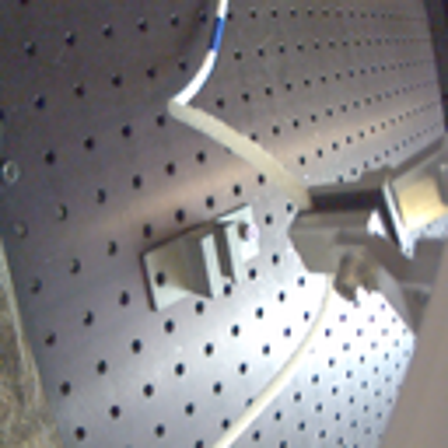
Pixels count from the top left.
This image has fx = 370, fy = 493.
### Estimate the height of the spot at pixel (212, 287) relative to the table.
approx. 2.8 cm

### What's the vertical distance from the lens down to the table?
approx. 21.0 cm

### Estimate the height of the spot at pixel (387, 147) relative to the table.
approx. 0.0 cm

